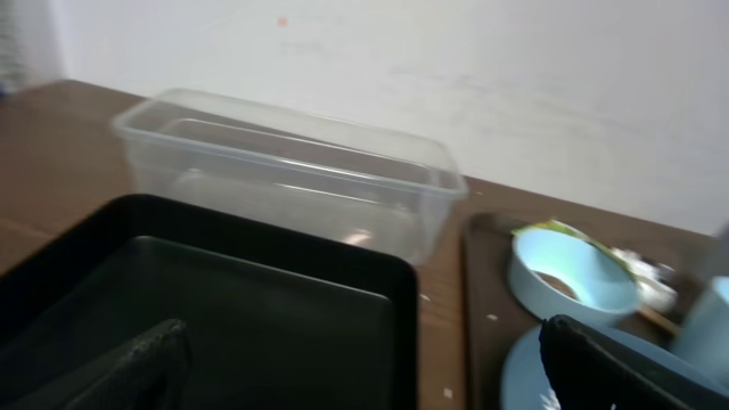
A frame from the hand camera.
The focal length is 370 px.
**Would shifting the gripper to the right, as the camera sees it, shrink its sideways misalignment with the light-blue cup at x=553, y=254?**
yes

**Would the horizontal pixel coordinate of the centre be larger than that of the brown serving tray at x=494, y=330?**
no

**If the photo were rotated a quarter turn clockwise, would the light-blue cup end up nearer the top or bottom?**
bottom

